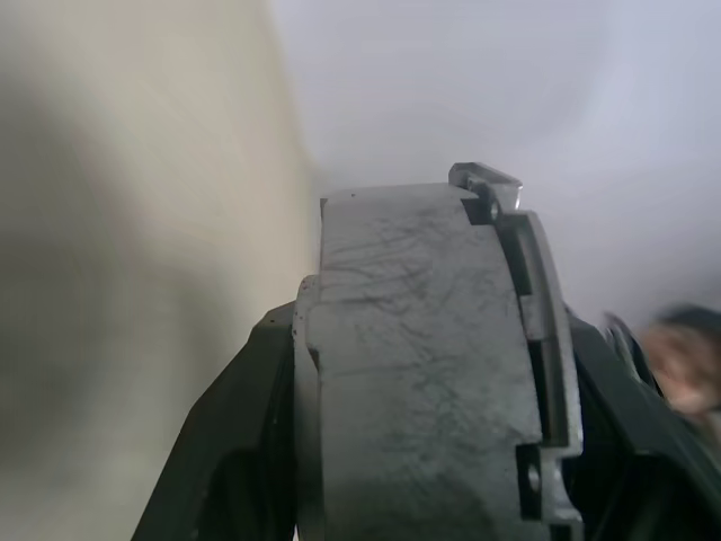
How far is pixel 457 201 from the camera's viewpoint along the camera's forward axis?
0.082 meters

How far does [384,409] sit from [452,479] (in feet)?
0.041

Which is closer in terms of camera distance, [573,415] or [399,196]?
[573,415]

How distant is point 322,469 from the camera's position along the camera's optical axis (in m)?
0.059

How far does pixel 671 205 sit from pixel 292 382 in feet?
3.208

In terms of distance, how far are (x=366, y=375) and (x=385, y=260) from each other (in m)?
0.020

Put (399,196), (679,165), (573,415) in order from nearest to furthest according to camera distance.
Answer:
(573,415), (399,196), (679,165)

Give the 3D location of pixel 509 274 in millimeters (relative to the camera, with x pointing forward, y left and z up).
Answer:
(69, -23, 0)

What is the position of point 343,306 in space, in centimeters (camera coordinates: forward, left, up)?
(6.9, 0.3, -0.5)

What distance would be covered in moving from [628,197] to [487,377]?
919 millimetres

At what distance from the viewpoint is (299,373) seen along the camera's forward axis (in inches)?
2.69

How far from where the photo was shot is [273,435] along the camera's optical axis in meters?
0.062

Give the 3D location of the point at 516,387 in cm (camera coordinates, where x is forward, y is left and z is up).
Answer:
(6.1, -2.1, -1.6)

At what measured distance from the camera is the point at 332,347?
6.5 cm

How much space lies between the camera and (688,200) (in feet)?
2.701

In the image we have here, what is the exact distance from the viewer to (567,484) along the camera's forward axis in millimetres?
62

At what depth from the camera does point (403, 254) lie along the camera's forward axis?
0.073 m

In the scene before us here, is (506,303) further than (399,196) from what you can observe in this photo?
No

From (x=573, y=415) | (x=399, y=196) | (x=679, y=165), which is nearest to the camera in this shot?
(x=573, y=415)

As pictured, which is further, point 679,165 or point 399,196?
point 679,165

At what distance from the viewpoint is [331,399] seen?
62 mm

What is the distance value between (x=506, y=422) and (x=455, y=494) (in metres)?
0.012
